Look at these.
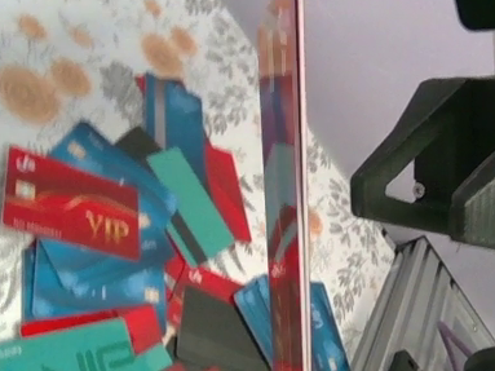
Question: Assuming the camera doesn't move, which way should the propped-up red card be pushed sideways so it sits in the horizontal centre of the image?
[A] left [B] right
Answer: [B]

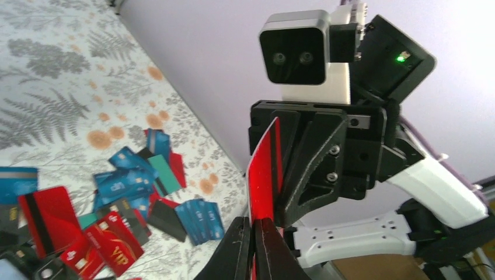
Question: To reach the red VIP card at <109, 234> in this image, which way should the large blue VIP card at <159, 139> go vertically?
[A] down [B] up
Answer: [A]

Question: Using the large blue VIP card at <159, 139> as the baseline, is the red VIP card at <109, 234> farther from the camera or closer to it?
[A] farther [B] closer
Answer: [B]

